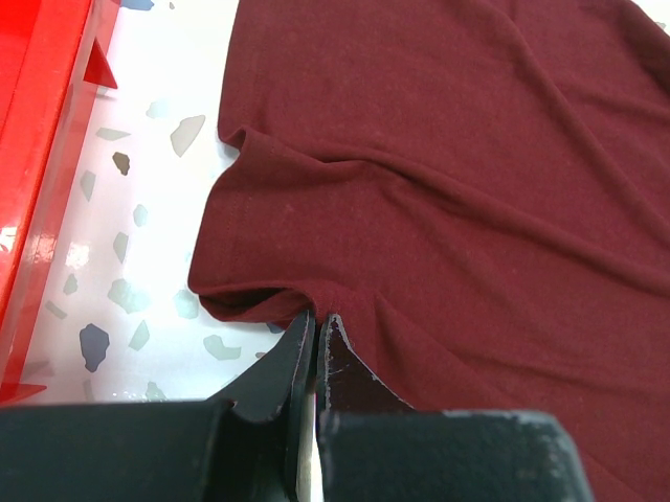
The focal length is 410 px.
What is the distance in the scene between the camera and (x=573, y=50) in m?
0.309

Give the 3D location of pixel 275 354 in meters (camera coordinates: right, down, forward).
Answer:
(-0.016, 0.025, 0.102)

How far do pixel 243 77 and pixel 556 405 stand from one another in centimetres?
27.3

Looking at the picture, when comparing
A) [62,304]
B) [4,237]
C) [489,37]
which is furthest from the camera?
[489,37]

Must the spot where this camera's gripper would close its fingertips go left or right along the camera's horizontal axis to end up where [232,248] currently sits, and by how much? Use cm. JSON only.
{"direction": "left", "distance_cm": 4.8}

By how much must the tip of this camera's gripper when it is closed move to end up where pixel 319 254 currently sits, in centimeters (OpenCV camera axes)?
(-0.4, -2.4, 7.5)

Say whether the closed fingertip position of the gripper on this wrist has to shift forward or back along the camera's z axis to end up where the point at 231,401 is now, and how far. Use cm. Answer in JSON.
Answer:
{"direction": "back", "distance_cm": 7.6}

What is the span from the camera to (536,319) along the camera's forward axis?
0.257 m

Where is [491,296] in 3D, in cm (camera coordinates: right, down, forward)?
(9.2, 2.6, 25.1)

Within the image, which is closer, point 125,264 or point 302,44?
point 125,264

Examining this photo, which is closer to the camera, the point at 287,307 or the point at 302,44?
the point at 287,307

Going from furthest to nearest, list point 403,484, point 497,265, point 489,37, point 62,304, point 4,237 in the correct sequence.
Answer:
1. point 489,37
2. point 497,265
3. point 62,304
4. point 4,237
5. point 403,484

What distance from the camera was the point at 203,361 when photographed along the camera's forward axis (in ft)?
0.663

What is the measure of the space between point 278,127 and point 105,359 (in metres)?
0.148

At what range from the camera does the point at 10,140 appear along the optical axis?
12.3cm

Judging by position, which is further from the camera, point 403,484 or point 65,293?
point 65,293

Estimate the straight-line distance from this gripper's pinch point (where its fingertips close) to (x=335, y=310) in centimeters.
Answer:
6.1

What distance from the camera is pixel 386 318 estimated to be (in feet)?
0.733

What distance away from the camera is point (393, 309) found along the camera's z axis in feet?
0.743

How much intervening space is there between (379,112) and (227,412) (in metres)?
0.238

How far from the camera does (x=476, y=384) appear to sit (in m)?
0.231

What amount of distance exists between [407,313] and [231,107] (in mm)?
151

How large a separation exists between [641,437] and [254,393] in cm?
30.0

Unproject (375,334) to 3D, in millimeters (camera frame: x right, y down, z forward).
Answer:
(18, 44, 224)

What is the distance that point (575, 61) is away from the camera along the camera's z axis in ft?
1.007

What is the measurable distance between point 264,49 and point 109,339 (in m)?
0.177

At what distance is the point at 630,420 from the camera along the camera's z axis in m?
0.268
